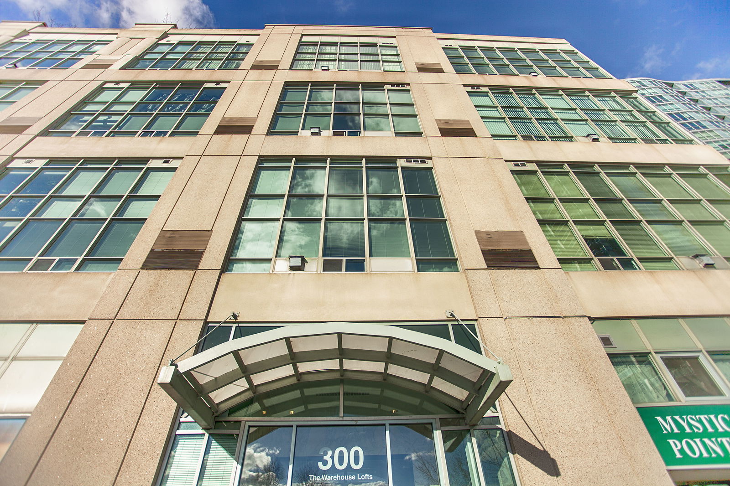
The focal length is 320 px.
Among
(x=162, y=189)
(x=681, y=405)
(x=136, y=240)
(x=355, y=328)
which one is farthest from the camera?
(x=162, y=189)

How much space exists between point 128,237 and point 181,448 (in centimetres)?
699

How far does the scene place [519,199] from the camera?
1159 cm

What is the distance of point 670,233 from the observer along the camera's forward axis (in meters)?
11.6

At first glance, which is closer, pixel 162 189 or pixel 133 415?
pixel 133 415

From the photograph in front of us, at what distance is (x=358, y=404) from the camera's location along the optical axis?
7.54m

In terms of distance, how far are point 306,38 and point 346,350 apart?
21026mm

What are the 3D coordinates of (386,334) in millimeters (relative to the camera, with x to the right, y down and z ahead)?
(435, 1845, 6484)

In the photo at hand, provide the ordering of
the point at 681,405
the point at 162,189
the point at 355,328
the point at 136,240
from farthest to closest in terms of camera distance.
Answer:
the point at 162,189 → the point at 136,240 → the point at 681,405 → the point at 355,328

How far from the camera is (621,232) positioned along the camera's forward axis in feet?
37.8

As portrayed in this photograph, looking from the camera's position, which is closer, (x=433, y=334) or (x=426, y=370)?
(x=426, y=370)

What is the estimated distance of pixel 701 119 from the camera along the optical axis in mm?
57250

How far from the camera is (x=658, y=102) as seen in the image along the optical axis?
61938 millimetres

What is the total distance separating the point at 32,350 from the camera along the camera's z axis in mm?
8023

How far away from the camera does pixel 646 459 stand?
6.75m

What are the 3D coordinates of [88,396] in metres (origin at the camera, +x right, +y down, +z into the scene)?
(-6.04, 3.36, 7.05)

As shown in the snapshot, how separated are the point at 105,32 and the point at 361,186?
23.9m

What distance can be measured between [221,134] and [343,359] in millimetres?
10806

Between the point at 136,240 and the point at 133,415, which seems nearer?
the point at 133,415

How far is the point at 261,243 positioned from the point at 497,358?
7.46m

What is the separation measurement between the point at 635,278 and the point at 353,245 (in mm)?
8791

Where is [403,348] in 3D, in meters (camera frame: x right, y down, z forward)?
(0.83, 2.29, 6.99)

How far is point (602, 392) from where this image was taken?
7.56 meters
